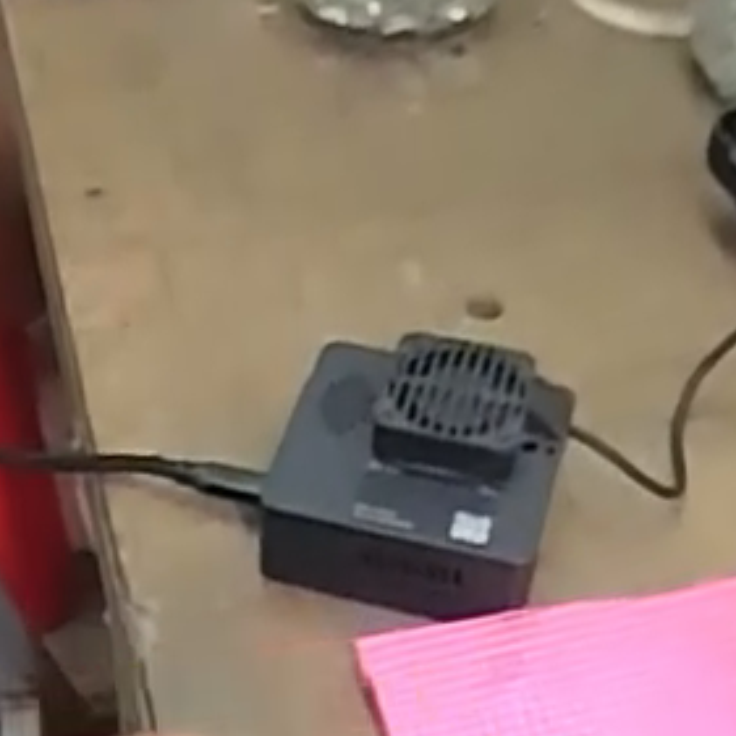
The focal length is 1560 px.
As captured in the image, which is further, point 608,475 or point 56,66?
point 56,66

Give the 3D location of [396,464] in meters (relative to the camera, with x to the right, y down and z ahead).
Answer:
(0.008, 0.027, 0.438)

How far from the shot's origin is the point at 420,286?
541 millimetres

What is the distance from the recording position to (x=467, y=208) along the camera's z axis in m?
0.581

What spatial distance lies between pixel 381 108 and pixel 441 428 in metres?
0.214

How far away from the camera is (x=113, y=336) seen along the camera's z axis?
528 millimetres

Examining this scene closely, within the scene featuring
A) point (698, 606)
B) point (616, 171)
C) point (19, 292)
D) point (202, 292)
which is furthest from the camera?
point (19, 292)

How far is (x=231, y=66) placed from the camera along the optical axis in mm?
635

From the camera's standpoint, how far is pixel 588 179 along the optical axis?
597mm

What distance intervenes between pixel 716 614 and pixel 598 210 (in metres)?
0.196

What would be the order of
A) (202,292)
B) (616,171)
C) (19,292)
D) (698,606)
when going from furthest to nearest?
(19,292) > (616,171) > (202,292) > (698,606)

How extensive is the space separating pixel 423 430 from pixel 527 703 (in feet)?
0.261

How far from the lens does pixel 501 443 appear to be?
17.31 inches

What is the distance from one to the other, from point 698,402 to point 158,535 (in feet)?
0.574

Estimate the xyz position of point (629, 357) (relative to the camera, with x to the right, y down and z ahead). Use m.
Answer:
(0.084, -0.003, 0.524)

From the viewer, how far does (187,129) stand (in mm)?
582

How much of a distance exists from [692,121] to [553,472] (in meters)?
0.213

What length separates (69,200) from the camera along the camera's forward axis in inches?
22.83

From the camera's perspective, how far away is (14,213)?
4.070 feet

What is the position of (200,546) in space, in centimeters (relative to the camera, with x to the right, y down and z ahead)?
(-5.0, 5.3, 46.1)

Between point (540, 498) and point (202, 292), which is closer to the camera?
point (540, 498)

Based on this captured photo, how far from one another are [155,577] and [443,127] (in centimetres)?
22.7

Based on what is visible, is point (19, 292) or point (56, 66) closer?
point (56, 66)
